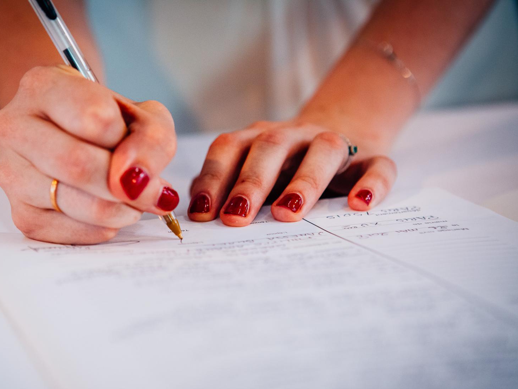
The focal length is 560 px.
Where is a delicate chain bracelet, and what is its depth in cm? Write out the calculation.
Location: (396, 63)
Endpoints: (367, 39), (422, 100)
Apparent size = sqrt((422 - 367)^2 + (100 - 39)^2) = 82 px
Actual size: about 3.7 cm
Depth = focal length * actual size / apparent size = 560 * 3.7 / 82 = 25.3 cm
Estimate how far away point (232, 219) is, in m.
0.150
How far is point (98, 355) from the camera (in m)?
0.103
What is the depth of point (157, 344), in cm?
10.4
